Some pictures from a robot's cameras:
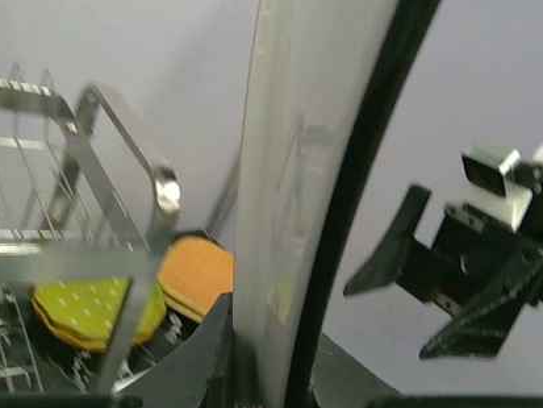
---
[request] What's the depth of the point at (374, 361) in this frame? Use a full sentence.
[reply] From the viewpoint of this photo, the point at (374, 361) is 957 millimetres away.
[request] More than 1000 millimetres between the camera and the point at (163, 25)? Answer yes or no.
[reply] no
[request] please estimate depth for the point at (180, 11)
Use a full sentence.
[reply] The point at (180, 11) sits 761 millimetres from the camera.
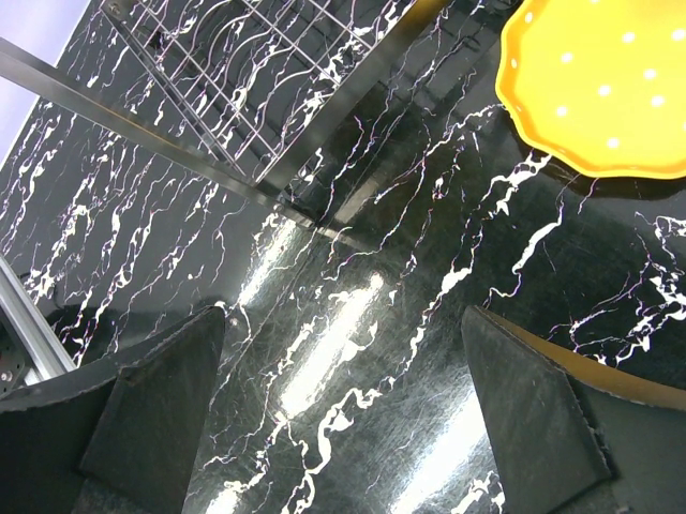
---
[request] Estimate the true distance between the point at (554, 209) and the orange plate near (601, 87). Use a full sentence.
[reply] The actual distance between the point at (554, 209) and the orange plate near (601, 87) is close to 95 millimetres.
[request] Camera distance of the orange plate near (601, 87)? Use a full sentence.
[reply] In camera coordinates, the orange plate near (601, 87) has a depth of 307 millimetres.
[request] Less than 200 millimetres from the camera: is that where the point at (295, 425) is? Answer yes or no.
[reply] no
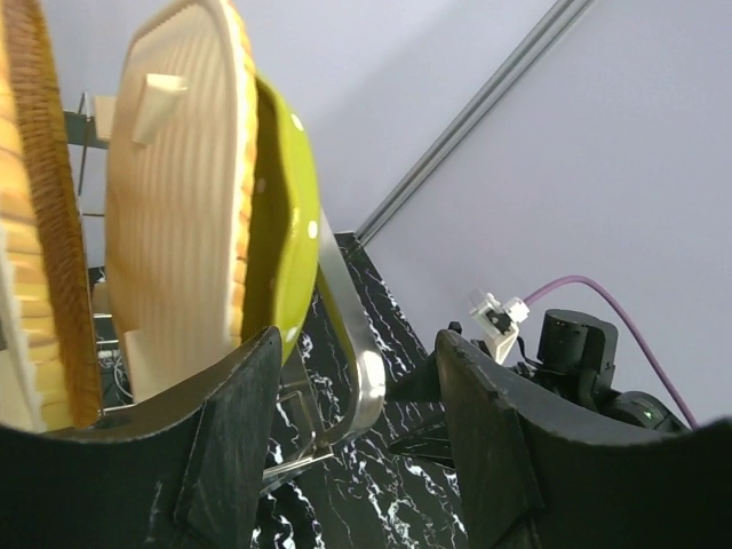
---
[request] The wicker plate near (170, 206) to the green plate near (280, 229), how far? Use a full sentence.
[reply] The estimated distance from the green plate near (280, 229) to the wicker plate near (170, 206) is 40 millimetres.
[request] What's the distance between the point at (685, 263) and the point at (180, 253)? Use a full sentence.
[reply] The straight-line distance between the point at (685, 263) and the point at (180, 253) is 673 millimetres.
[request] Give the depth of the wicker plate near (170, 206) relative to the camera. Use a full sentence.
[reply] In this image, the depth of the wicker plate near (170, 206) is roughly 161 millimetres.
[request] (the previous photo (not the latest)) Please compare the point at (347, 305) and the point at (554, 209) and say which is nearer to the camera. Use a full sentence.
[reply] Between the point at (347, 305) and the point at (554, 209), the one that comes first in depth is the point at (554, 209).
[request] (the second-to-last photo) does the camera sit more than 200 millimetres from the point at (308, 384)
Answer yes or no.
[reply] yes
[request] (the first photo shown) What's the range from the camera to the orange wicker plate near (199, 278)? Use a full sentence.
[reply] Judging by eye, the orange wicker plate near (199, 278) is 933 millimetres from the camera.
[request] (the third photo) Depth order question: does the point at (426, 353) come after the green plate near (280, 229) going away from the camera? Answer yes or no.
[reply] yes
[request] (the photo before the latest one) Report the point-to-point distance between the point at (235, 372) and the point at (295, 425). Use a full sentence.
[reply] Measured point to point, the point at (235, 372) and the point at (295, 425) are 85 millimetres apart.
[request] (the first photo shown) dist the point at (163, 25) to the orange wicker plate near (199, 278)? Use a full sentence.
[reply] The distance from the point at (163, 25) to the orange wicker plate near (199, 278) is 432 millimetres.
